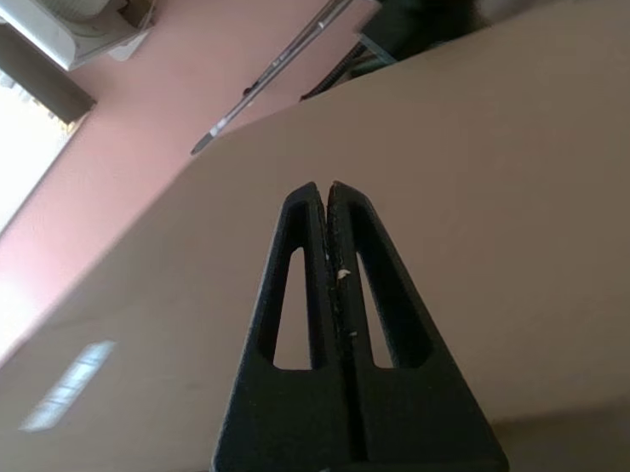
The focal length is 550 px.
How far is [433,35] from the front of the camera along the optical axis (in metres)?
0.416

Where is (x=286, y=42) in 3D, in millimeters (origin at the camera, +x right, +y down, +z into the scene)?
(-77, -506, 1416)

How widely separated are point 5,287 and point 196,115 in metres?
0.995

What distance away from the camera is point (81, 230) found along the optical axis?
1755 millimetres

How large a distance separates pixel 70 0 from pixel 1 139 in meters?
0.709

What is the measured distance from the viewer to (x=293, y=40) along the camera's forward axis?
141.2cm

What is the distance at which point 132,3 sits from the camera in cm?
137.3

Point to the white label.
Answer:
(69, 386)

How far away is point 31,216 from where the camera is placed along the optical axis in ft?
5.738

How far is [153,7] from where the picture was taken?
1397 millimetres

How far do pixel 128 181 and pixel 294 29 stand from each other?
0.687 metres

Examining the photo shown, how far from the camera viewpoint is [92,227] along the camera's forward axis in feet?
5.720

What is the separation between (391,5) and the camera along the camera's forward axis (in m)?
0.418

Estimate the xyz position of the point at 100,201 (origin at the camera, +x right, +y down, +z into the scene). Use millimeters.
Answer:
(-684, -109, 1696)
